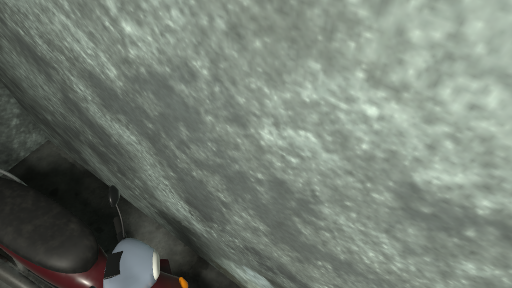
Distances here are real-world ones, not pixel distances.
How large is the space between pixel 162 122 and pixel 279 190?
1.426 ft

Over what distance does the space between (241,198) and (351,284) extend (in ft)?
1.38

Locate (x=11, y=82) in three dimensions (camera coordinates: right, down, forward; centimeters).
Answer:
(-148.4, -37.3, 220.1)

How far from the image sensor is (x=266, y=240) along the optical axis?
4.241 feet

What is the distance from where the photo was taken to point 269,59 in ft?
2.01

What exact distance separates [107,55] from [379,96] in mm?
800

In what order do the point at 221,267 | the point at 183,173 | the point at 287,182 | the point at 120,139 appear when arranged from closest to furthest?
the point at 287,182
the point at 183,173
the point at 120,139
the point at 221,267

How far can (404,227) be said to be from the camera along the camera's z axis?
0.71 m

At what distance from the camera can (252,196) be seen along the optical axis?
3.564ft

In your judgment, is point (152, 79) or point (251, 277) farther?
point (251, 277)

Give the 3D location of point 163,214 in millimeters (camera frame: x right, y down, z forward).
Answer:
(-544, 415, 2134)

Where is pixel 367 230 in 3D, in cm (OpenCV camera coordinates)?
(24.8, 19.3, 80.8)

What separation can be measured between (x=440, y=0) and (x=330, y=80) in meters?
0.20

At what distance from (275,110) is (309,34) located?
20.9 cm

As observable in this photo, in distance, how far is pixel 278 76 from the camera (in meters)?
0.63

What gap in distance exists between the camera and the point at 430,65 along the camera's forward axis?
44.1 cm

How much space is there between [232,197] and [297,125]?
0.57 meters

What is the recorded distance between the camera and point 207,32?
667 mm

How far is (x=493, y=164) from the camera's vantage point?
19.05 inches

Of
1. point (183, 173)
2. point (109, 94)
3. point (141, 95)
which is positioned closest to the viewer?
point (141, 95)

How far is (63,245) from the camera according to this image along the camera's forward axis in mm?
1622

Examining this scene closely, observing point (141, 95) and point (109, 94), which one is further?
point (109, 94)

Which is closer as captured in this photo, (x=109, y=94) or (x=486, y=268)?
(x=486, y=268)
